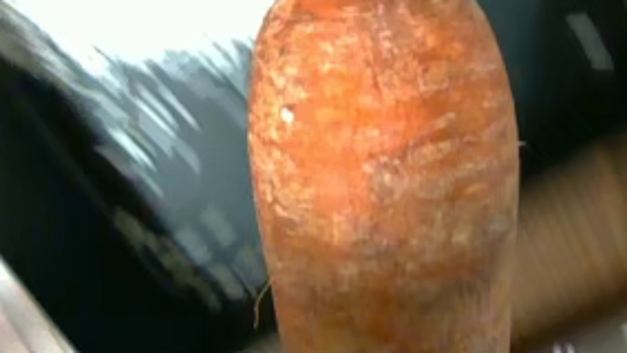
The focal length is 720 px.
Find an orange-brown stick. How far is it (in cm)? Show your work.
Location: (380, 93)
Edge pixels: (268, 254), (502, 254)
Apparent size = 502 - 268 = 234 px
Physical size: about 2.3 cm
Depth = focal length * physical size / apparent size = 720 * 2.3 / 234 = 7.1 cm
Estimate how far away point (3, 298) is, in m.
0.217
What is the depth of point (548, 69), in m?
0.206
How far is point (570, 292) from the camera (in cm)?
22.7
